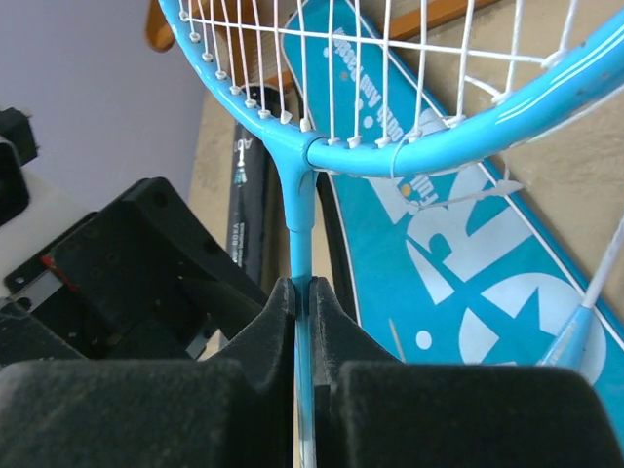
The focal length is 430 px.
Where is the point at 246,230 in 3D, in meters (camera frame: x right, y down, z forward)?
(-0.083, -0.004, 0.532)

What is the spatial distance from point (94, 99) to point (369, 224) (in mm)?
590

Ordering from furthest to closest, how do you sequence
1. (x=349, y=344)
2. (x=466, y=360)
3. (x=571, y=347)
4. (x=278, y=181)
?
(x=278, y=181) > (x=466, y=360) > (x=571, y=347) > (x=349, y=344)

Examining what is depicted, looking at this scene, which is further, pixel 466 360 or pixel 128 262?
pixel 466 360

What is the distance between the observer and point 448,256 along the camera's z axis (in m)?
0.358

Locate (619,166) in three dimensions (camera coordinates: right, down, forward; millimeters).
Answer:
(205, -45, 282)

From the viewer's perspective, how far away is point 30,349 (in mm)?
150

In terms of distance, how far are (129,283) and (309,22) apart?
1.363ft

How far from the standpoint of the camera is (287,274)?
543 mm

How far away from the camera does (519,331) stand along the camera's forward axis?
0.306 meters

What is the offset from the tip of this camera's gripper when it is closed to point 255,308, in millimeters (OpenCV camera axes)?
(-23, 17, 46)

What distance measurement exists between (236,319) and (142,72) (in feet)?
2.417

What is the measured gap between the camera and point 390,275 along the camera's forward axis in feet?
1.331

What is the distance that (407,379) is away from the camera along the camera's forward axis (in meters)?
0.033

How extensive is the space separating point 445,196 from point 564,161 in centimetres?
9.1

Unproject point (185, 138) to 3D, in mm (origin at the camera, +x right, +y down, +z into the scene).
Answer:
(-255, -192, 855)

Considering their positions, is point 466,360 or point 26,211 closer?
point 26,211

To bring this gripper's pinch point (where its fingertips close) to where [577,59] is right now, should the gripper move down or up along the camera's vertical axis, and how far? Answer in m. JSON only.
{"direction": "up", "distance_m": 0.045}

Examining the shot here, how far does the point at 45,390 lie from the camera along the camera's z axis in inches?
1.26

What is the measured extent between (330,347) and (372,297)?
34.0 centimetres

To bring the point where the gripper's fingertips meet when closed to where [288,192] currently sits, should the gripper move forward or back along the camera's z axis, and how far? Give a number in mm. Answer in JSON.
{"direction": "back", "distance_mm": 26}

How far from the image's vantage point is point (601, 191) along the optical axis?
0.947 feet

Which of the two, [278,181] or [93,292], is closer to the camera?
[93,292]

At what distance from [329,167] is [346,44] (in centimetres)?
38.3

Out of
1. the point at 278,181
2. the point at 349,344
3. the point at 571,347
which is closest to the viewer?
the point at 349,344

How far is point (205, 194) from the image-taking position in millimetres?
767

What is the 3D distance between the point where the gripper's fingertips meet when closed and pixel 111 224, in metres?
0.099
